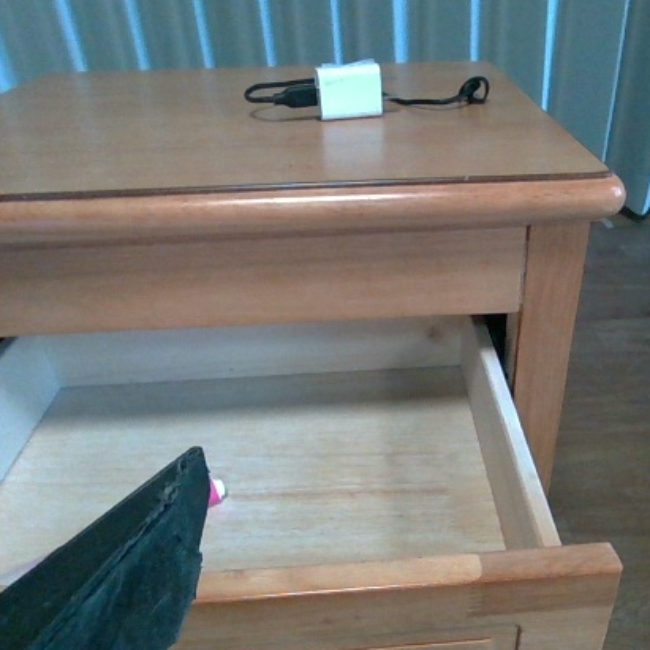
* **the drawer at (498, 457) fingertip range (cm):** 29.9
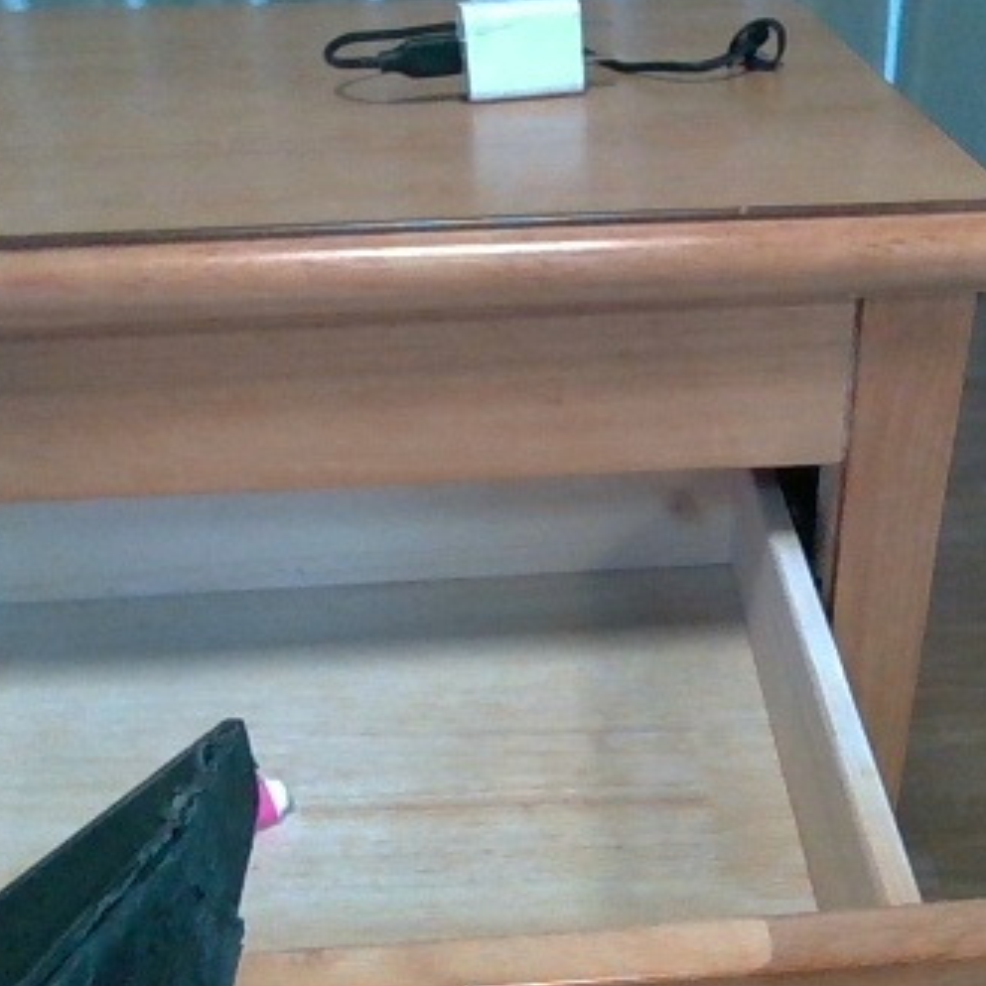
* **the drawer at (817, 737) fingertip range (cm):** 27.9
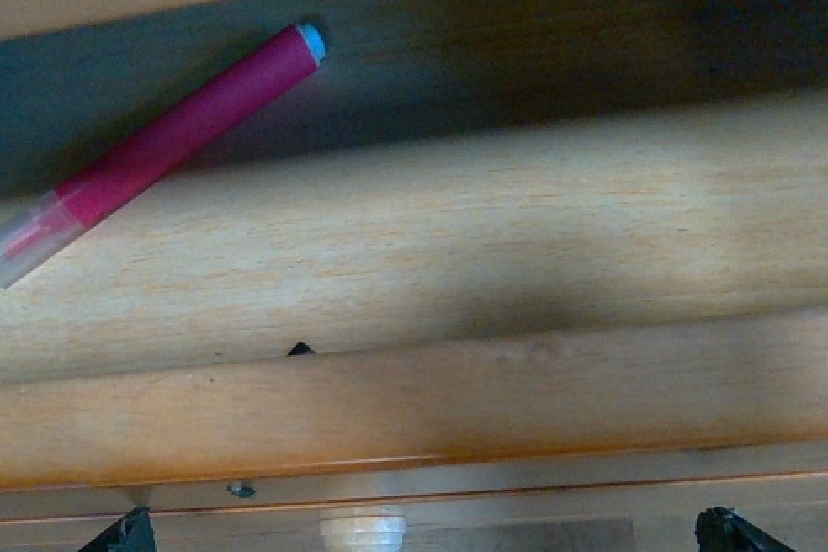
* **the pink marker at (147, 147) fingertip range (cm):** 16.1
